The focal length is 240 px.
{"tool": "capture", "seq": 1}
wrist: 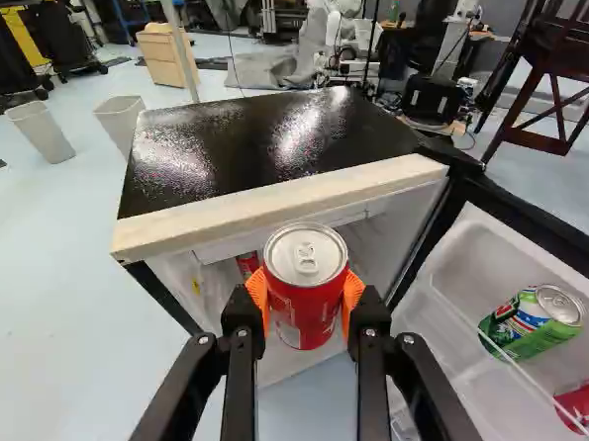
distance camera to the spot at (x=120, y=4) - 496.8cm
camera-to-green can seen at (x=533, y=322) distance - 24.1cm
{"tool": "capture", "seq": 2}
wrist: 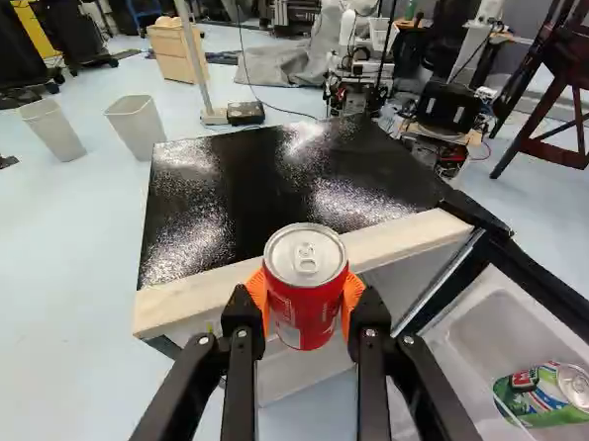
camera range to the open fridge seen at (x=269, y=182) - 40.3cm
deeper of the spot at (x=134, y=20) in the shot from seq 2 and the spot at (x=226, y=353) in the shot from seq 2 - the spot at (x=134, y=20) in the shot from seq 2
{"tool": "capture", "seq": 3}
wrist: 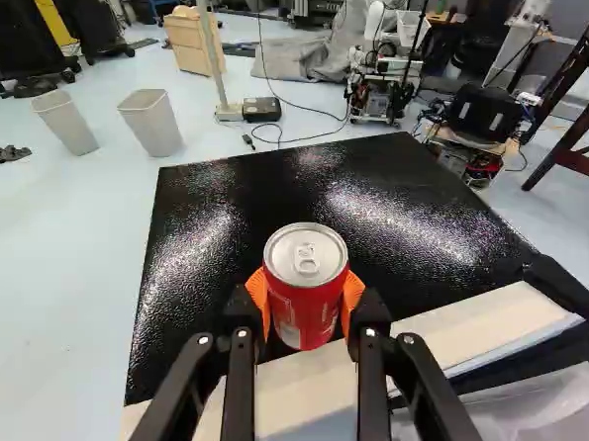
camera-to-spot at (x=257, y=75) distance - 308.3cm
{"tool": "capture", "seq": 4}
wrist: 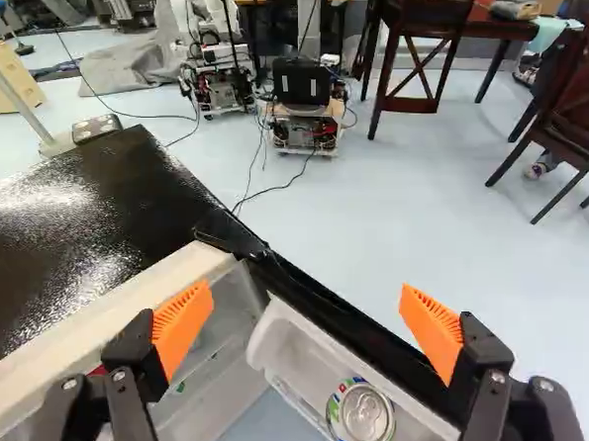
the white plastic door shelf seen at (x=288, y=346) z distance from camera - 34.5cm
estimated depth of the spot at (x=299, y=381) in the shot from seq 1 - 80.3cm
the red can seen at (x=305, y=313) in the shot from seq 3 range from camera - 16.4cm
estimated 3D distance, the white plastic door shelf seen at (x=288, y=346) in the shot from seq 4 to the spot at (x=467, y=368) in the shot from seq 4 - 28.7cm
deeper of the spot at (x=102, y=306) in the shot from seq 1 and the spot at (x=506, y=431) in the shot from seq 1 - the spot at (x=102, y=306) in the shot from seq 1
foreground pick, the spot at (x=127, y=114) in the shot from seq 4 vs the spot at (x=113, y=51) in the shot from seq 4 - the spot at (x=127, y=114) in the shot from seq 4
